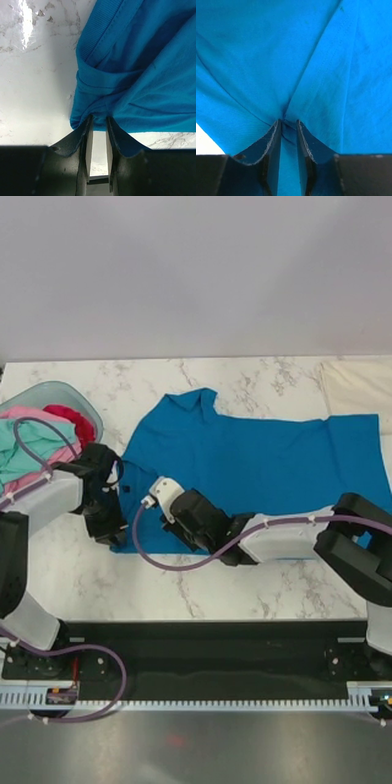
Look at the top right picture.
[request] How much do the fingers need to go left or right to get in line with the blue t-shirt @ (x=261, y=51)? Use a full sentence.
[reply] The left/right displacement of the blue t-shirt @ (x=261, y=51) relative to the tool tip is 23mm left.
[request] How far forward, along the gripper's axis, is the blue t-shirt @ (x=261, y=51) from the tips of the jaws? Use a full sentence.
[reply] Along where the gripper points, the separation between its tips and the blue t-shirt @ (x=261, y=51) is 49mm.
